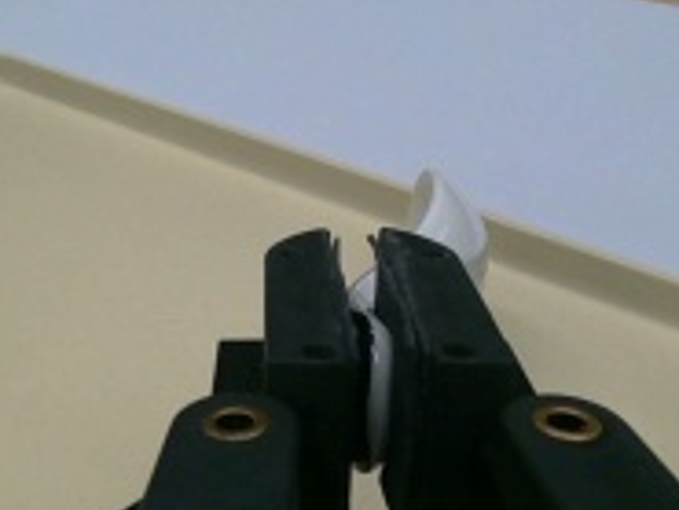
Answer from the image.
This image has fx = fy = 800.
Roughly how much farther back than the spot at pixel column 299, row 258 is the spot at pixel column 526, row 251?
(a) 14.2 centimetres
(b) 8.2 centimetres
(c) 4.7 centimetres
(d) 2.7 centimetres
(a) 14.2 centimetres
Could you estimate how far the spot at pixel column 651, row 500 is from the camera?
(a) 3.0 centimetres
(b) 6.2 centimetres
(b) 6.2 centimetres
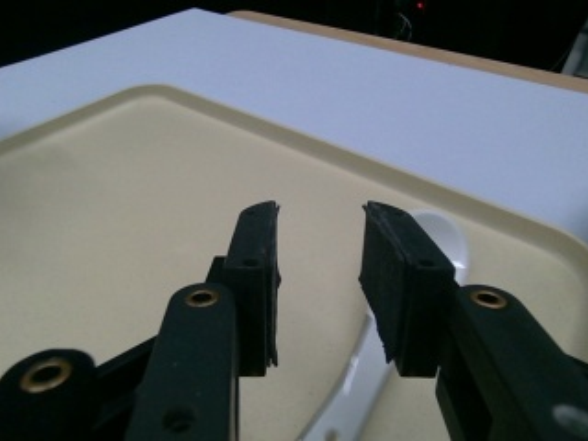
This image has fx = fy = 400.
Roughly how much farther back than the spot at pixel column 142, row 296 is the spot at pixel column 432, row 67?
(a) 21.3 centimetres
(b) 46.3 centimetres
(a) 21.3 centimetres
Could you estimate how far the spot at pixel column 245, row 320 is from the camera?
(a) 3.7 centimetres
(b) 7.7 centimetres
(c) 15.9 centimetres
(d) 1.8 centimetres
(b) 7.7 centimetres
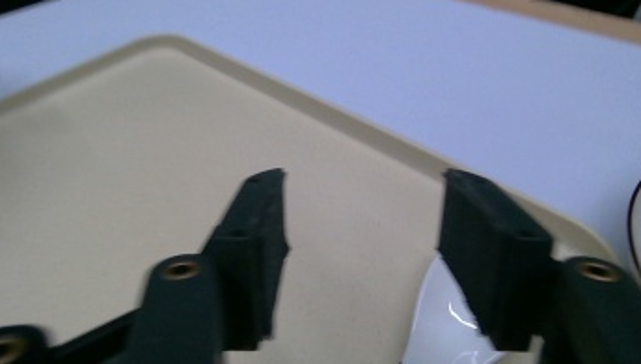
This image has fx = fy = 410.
Roughly how much farther back than the spot at pixel column 349, row 297 is the spot at pixel column 576, row 79?
(a) 11.0 centimetres
(b) 16.6 centimetres
(a) 11.0 centimetres
Could you estimate how far the spot at pixel column 110, row 150 is from the camera?
(a) 122.0 centimetres
(b) 26.1 centimetres
(c) 263.8 centimetres
(d) 56.4 centimetres
(b) 26.1 centimetres
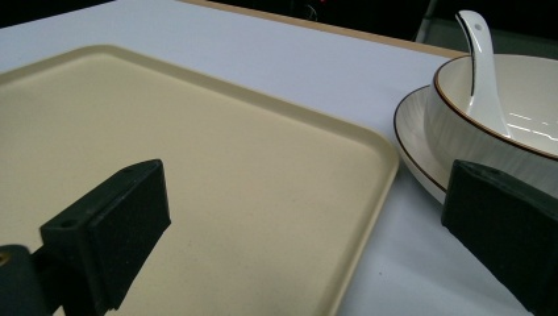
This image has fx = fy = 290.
Roughly how much farther back than the spot at pixel column 104, row 220 is the spot at pixel column 434, row 144?
(a) 20.4 centimetres
(b) 10.4 centimetres
(b) 10.4 centimetres
Could you estimate how far the spot at pixel column 142, row 107 is from the camera?
(a) 55.6 centimetres
(b) 26.4 centimetres
(b) 26.4 centimetres
